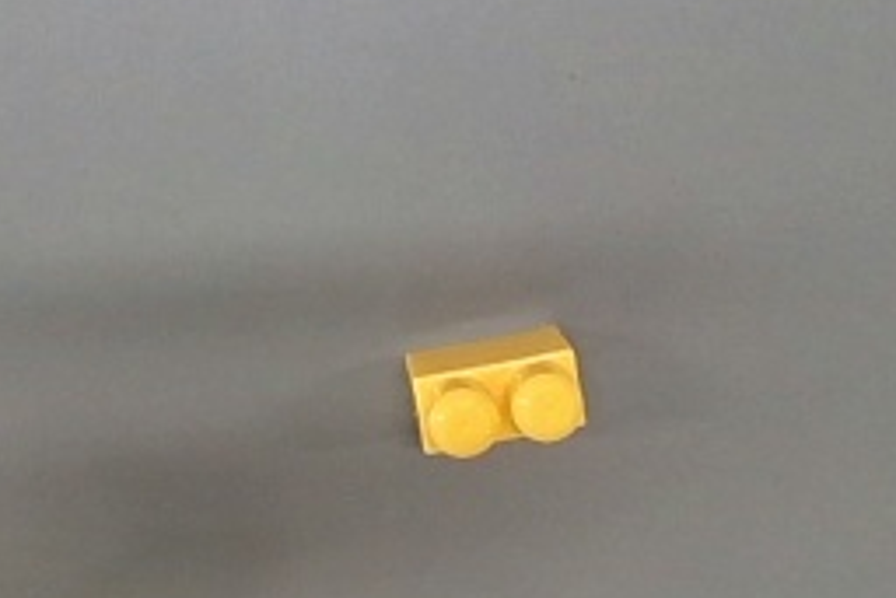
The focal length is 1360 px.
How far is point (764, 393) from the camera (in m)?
0.551
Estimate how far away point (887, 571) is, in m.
0.564
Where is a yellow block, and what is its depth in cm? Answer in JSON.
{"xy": [498, 393], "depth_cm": 51.0}
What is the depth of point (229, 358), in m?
0.551
